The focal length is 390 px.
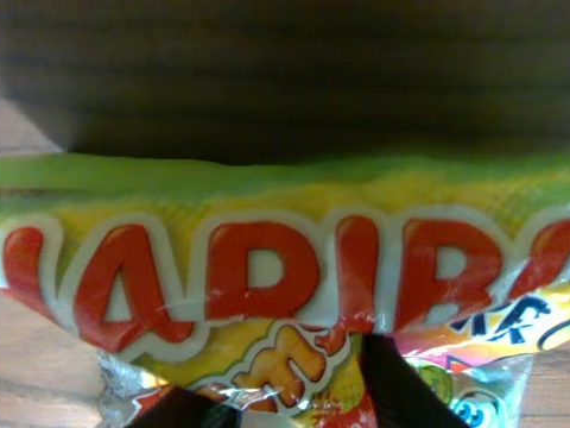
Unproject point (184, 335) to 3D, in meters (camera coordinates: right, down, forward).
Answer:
(-0.017, 0.021, 0.068)

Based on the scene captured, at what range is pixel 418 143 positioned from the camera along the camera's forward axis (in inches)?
3.17

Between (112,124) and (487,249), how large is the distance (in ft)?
0.255

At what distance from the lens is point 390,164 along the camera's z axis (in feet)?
0.244

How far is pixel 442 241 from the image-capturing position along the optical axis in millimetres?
64

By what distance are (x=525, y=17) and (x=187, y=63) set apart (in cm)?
6.4

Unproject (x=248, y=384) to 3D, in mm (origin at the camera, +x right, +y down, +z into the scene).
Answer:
(-7, 31, 71)

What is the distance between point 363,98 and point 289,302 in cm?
4.3

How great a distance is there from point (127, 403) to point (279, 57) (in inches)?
4.33

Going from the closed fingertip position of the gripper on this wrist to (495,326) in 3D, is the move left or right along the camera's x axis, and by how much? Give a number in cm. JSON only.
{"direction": "right", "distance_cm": 4.1}

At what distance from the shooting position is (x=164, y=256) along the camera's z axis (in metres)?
0.064

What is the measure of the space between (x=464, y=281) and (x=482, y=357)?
32mm

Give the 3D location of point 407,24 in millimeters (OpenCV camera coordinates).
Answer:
(23, -35, 70)

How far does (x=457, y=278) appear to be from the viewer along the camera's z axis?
66 millimetres

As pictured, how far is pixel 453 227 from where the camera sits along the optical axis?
2.52 inches

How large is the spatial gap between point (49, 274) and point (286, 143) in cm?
5.0

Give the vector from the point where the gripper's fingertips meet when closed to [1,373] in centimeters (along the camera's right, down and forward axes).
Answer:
(-9.1, 1.6, 2.8)

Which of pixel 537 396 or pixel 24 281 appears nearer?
pixel 24 281

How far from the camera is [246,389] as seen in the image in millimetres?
71

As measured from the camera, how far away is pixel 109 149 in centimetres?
8.6

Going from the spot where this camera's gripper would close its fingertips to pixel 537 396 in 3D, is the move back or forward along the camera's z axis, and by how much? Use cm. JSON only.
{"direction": "forward", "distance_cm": 1.9}

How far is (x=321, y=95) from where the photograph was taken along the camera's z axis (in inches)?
3.04

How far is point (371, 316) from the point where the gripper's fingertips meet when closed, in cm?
3.3

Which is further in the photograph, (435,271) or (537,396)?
(537,396)
